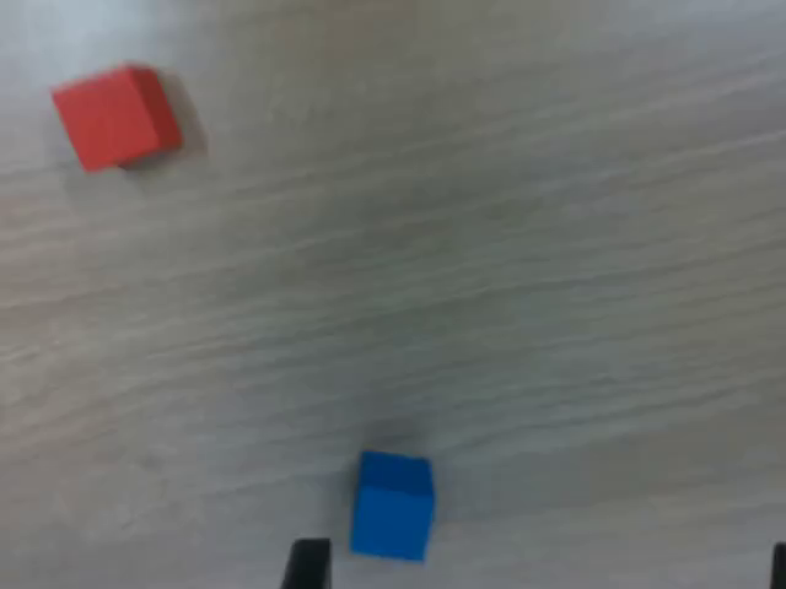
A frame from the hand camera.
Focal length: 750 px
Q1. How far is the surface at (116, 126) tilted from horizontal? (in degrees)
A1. ~1 deg

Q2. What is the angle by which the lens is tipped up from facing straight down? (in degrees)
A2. ~13 deg

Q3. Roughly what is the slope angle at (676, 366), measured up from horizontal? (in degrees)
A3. ~0 deg

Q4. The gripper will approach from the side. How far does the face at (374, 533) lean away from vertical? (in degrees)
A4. ~86 deg

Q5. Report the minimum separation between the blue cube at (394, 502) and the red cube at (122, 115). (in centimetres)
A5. ~12.1 cm

